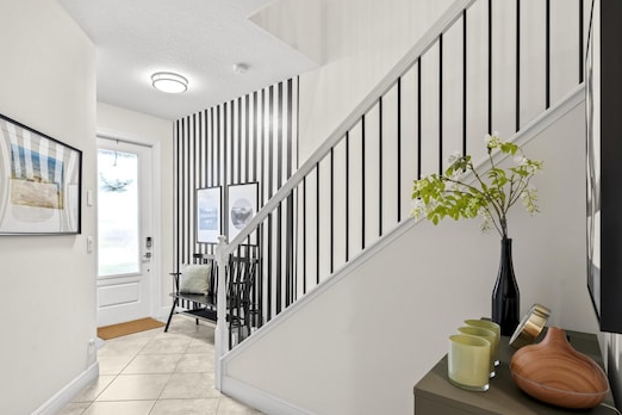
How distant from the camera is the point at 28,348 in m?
1.95

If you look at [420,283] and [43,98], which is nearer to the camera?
[420,283]

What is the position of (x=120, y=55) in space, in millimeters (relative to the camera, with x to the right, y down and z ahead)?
(-1637, -1299, 2975)

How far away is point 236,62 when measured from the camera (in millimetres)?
3225

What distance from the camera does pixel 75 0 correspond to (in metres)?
2.26

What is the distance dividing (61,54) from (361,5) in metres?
2.38

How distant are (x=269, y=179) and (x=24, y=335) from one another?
8.27 ft

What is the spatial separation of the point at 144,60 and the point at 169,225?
2.35 m

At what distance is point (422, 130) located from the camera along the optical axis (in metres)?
2.63

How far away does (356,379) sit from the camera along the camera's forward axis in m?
1.88

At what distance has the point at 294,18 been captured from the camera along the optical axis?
3.04 metres

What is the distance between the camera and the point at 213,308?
3824mm

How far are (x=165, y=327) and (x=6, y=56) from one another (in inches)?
128

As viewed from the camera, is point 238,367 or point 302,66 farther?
point 302,66

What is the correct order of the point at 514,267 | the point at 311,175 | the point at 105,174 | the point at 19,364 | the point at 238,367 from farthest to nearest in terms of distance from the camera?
the point at 105,174 → the point at 311,175 → the point at 238,367 → the point at 19,364 → the point at 514,267

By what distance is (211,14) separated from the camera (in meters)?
2.50

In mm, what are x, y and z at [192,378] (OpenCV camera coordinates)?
(-993, 1432, 2805)

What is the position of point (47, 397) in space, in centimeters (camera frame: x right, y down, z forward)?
(-171, 123, 211)

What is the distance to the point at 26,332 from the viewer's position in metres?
1.95

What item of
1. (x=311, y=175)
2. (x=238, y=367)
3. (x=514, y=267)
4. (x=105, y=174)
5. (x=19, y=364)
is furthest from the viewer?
(x=105, y=174)

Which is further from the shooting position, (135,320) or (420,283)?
(135,320)

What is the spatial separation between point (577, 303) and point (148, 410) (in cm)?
254

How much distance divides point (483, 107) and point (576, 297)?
1.42 metres
